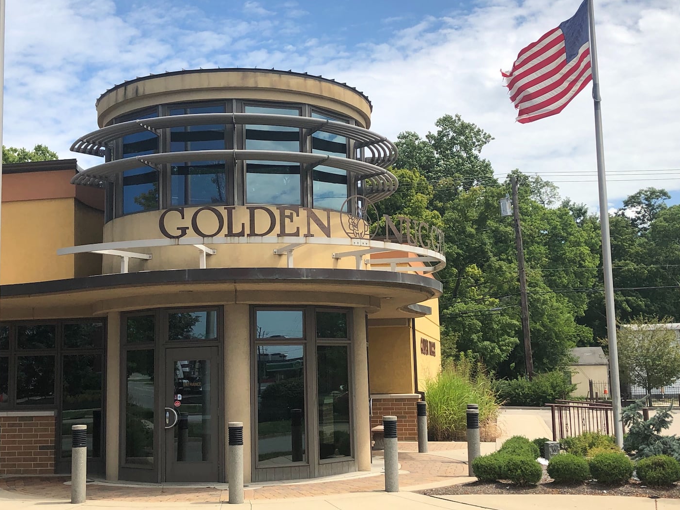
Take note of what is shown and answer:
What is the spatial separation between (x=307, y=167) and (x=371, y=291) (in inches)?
101

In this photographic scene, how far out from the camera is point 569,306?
56.1 meters

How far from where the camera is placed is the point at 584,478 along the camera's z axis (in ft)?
38.0

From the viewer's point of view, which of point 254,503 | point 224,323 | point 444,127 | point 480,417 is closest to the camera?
point 254,503

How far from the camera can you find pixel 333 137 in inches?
580

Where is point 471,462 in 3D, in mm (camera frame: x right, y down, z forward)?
(2234, 3538, 12959)

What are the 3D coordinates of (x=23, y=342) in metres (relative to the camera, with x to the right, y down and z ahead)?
(-6.49, 1.79, 15.36)

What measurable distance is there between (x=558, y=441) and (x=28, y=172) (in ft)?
41.1

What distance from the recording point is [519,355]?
50920 mm

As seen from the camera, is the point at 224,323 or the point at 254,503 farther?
the point at 224,323

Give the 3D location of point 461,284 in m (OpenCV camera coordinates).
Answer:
(7.44, 1.81, 46.49)

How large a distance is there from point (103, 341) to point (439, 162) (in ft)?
143

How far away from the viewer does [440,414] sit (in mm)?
20250

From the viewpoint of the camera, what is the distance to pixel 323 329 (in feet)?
45.1

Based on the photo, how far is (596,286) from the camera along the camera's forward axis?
60.8 meters

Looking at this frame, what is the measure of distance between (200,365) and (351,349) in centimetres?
285

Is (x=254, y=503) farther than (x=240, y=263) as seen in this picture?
No

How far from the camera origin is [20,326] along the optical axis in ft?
50.5

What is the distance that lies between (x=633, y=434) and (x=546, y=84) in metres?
6.44

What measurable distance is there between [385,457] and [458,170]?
45440mm

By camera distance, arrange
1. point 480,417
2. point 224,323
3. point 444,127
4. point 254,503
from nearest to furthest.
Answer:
1. point 254,503
2. point 224,323
3. point 480,417
4. point 444,127

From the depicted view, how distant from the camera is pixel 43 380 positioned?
15.1m

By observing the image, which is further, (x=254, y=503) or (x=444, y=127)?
(x=444, y=127)
